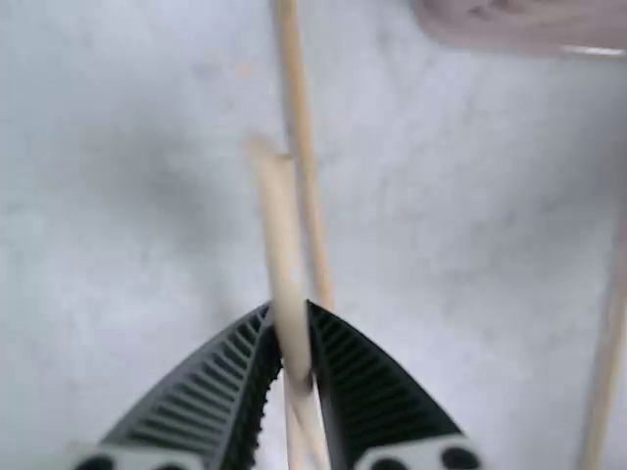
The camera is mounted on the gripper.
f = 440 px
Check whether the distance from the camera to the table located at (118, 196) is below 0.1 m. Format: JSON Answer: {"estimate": false}
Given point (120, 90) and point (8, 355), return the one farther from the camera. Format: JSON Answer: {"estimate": "point (8, 355)"}
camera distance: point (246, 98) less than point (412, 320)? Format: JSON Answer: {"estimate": true}
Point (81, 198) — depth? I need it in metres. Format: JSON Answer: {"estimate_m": 0.170}
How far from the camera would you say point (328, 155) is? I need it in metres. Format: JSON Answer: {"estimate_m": 0.163}
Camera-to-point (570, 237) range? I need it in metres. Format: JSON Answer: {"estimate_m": 0.171}
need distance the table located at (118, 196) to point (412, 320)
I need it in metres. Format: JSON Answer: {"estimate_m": 0.126}
